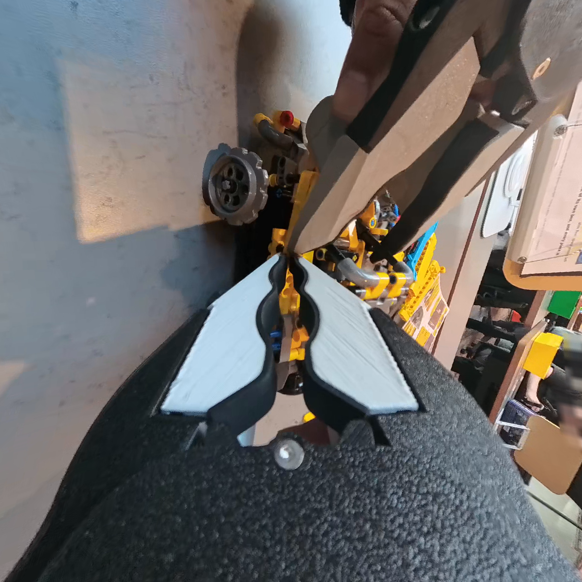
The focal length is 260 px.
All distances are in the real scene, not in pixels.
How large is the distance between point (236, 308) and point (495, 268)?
82.55 inches

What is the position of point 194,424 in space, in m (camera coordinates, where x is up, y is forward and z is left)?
(-0.030, 0.061, 0.022)

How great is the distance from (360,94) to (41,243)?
150mm

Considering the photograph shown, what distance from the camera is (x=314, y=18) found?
162 mm

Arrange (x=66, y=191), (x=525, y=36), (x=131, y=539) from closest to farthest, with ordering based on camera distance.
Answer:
(x=131, y=539) → (x=525, y=36) → (x=66, y=191)

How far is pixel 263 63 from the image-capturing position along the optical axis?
0.152 meters

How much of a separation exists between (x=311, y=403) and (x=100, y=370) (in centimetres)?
13.3

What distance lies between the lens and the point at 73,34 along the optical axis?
0.335ft

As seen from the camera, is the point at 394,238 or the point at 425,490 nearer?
the point at 425,490

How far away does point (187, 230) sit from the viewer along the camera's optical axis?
15.4 cm

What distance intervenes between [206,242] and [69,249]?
2.60 inches

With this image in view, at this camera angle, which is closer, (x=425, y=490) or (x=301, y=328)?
(x=425, y=490)

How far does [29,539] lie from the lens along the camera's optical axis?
0.497 feet

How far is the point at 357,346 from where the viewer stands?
0.081 meters

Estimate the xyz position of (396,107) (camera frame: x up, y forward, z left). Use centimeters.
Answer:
(6.0, 8.5, -3.4)

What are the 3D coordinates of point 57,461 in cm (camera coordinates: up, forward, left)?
(-9.4, 14.8, 12.9)

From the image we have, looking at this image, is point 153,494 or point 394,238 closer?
point 153,494

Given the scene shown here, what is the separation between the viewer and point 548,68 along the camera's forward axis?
9.5cm

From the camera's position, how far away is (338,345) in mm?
82

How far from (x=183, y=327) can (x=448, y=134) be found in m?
0.156

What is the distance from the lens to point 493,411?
4.838 ft

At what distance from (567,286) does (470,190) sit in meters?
0.485

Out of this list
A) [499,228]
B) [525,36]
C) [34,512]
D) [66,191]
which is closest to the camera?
[525,36]
